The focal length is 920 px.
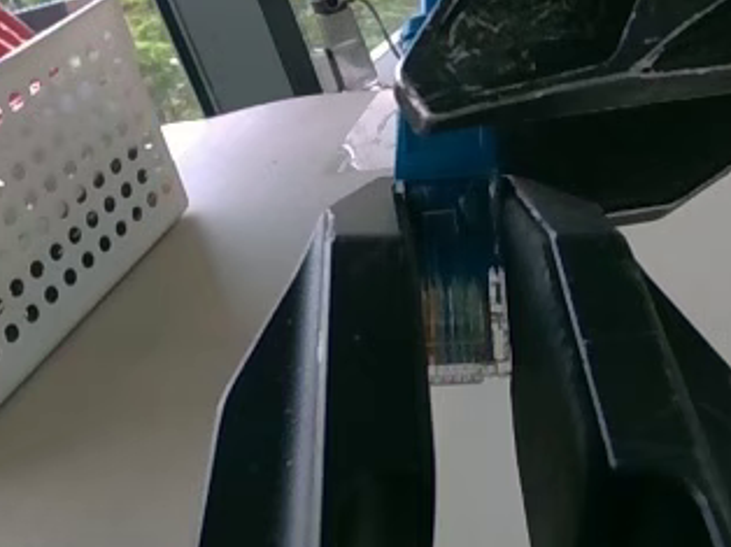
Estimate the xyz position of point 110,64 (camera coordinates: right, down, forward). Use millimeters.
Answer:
(-136, -112, 483)

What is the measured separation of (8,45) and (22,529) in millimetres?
241

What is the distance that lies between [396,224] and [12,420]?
1.297 ft

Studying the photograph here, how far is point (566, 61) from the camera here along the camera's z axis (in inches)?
3.20

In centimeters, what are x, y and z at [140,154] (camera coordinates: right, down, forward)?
(-12.7, -6.8, 51.8)

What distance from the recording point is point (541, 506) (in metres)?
0.08

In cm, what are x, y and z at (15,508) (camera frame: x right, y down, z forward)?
(-14.0, 9.3, 38.0)

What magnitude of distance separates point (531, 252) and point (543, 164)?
29 mm

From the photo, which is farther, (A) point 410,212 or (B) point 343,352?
(A) point 410,212

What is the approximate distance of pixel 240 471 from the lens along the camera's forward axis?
6.5cm

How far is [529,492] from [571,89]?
0.04 m

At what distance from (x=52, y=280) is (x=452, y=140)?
16.20 inches

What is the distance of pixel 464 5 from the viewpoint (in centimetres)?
8.9

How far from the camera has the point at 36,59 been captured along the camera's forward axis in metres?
0.44

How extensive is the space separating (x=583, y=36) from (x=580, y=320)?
0.03m

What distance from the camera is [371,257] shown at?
0.08 m

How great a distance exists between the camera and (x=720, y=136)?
0.10 metres

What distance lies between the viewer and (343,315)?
0.07m

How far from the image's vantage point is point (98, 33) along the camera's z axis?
0.47 metres
